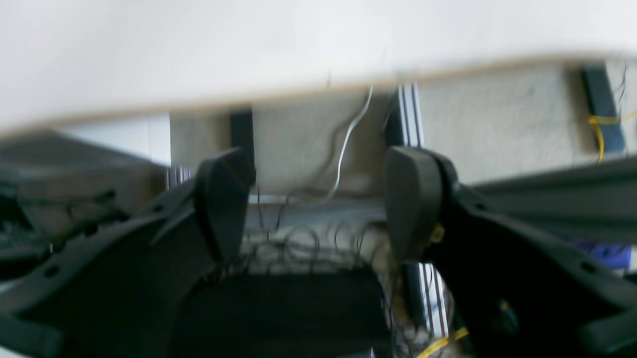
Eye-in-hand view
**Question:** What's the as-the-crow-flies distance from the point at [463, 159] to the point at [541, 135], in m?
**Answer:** around 0.251 m

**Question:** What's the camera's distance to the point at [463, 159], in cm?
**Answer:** around 86.3 cm

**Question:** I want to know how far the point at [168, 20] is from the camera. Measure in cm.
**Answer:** around 19.5 cm

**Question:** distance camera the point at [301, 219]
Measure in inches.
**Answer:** around 34.8 in

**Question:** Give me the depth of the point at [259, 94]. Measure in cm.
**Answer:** around 17.8 cm

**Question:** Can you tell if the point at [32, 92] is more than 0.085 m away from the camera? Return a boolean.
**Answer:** true

